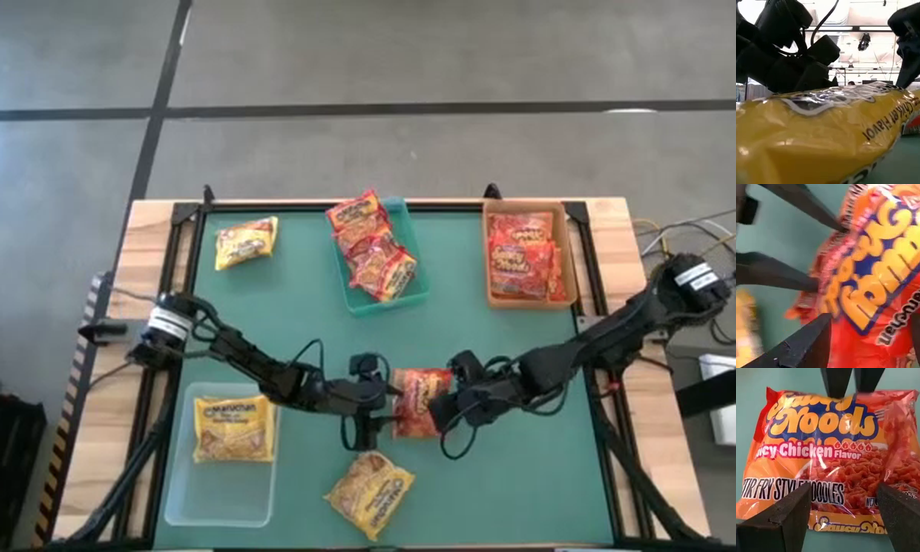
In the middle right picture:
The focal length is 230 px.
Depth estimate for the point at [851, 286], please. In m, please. Estimated at 0.12 meters.
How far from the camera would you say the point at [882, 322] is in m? About 0.11 meters from the camera.
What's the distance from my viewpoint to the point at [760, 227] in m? That's 0.25 meters.
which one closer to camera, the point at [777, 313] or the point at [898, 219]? the point at [898, 219]
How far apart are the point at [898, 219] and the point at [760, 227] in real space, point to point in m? Around 0.17 meters, point to point.
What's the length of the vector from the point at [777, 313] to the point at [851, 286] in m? I'd say 0.12 meters.
